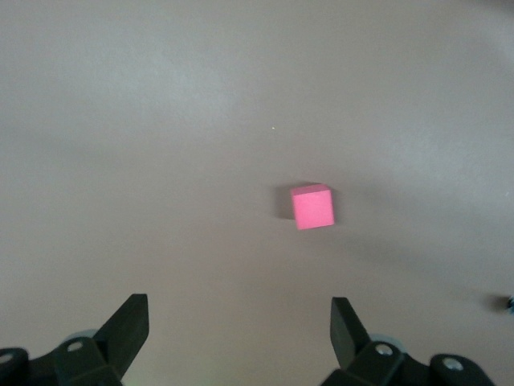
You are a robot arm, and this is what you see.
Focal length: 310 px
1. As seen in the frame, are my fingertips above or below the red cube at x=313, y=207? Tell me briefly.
The fingertips appear below the red cube at x=313, y=207 in the frame.
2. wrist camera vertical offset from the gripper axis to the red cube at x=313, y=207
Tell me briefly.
15 millimeters up in the wrist view.
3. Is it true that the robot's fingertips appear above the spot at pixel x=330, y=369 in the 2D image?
Yes.
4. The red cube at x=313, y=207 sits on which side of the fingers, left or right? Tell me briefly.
From what I can see, right.
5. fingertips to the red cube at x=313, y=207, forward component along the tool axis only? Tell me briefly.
Approx. 347 millimeters.
